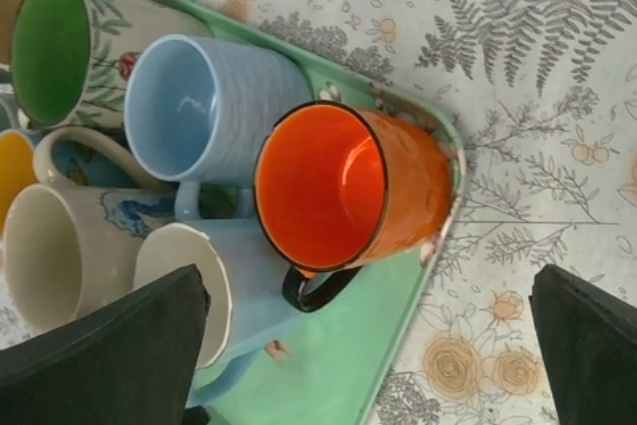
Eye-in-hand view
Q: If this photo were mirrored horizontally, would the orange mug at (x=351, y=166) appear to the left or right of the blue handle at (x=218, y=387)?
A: left
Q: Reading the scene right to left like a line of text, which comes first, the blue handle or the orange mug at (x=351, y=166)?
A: the orange mug
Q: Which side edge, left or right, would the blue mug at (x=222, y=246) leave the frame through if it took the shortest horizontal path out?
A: left
